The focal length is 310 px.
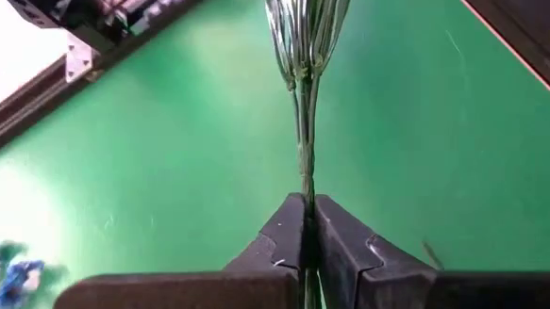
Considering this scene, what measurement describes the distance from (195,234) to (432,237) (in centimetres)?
19.9

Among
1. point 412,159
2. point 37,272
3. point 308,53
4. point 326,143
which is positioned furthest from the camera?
point 37,272

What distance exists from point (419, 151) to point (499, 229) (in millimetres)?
70

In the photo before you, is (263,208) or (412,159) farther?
(263,208)

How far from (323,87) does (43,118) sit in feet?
1.462

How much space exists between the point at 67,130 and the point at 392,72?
0.433 m

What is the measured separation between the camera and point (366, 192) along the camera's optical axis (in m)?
0.229

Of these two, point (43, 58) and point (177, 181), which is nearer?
point (177, 181)

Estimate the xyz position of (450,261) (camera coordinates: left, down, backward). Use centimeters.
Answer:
(-11.2, 6.9, -19.1)

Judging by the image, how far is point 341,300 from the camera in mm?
71

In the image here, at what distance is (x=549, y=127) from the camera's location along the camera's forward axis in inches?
7.50

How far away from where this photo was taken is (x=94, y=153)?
39.0 centimetres

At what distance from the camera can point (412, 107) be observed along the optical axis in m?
0.234

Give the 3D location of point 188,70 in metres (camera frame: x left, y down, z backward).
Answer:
(0.102, -0.100, -0.363)

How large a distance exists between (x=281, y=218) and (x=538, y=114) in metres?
0.210

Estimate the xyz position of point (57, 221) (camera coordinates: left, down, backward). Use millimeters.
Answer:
(270, 84, -379)

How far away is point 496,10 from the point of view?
0.230m

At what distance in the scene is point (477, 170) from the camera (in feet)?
0.659

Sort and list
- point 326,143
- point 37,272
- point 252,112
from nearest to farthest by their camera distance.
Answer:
point 326,143 → point 252,112 → point 37,272

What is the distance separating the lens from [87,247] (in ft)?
1.122

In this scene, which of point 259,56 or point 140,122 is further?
point 140,122

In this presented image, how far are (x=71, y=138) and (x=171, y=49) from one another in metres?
0.189

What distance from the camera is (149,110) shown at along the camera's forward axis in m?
0.370
